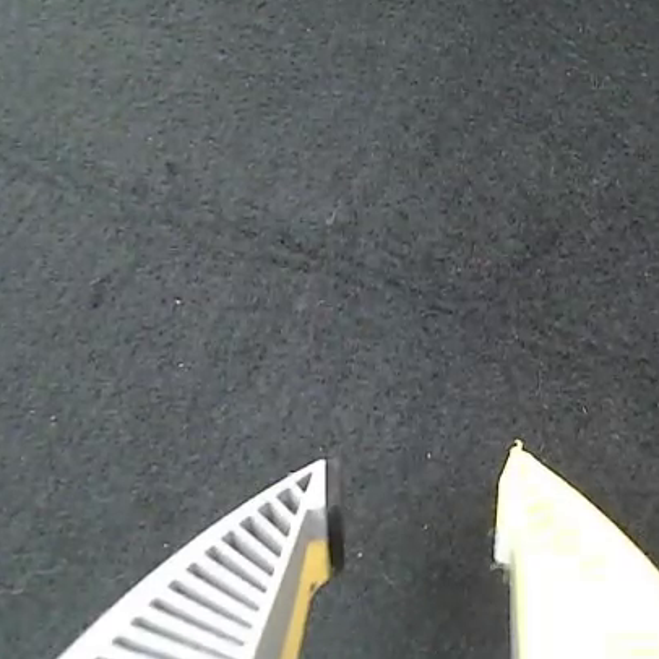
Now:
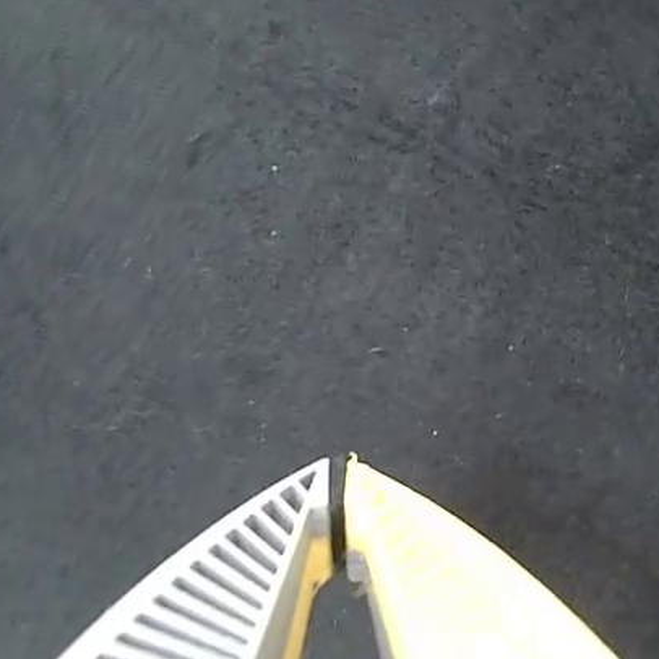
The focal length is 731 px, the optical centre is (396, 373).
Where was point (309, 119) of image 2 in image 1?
[210, 250]
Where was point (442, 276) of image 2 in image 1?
[355, 389]
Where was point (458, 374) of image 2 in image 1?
[379, 487]
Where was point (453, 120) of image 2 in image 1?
[353, 237]
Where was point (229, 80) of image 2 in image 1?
[130, 222]
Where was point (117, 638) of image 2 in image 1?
on the gripper
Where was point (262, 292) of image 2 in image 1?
[172, 427]
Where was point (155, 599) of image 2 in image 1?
on the gripper
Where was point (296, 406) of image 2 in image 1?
hidden
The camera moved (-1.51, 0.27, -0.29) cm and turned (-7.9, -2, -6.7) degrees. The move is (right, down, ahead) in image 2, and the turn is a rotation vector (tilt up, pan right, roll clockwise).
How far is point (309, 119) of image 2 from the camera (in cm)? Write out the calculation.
In image 1: (210, 250)
Lens distortion: small
Corrected for the turn = (210, 250) rotated by (7.9, 2, 6.7) degrees = (253, 125)
Disparity in x = 253 − 309 = -56 px
Pixels from centre = 253 − 396 = -143 px
Depth = (focal length × move right − pixels from centre × move ahead) ÷ disparity = (731 × (-1.51) − (-143) × (-0.29)) ÷ (-56) = (-1103.81 − 41.47) ÷ (-56) = -1145.28 ÷ (-56) = 20.5 cm
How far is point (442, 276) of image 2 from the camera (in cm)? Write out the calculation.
In image 1: (355, 389)
Lens distortion: small
Corrected for the turn = (355, 389) rotated by (7.9, 2, 6.7) degrees = (385, 285)
Disparity in x = 385 − 442 = -57 px
Pixels from centre = 385 − 396 = -11 px
Depth = (focal length × move right − pixels from centre × move ahead) ÷ disparity = (731 × (-1.51) − (-11) × (-0.29)) ÷ (-57) = (-1103.81 − 3.19) ÷ (-57) = -1107 ÷ (-57) = 19.4 cm
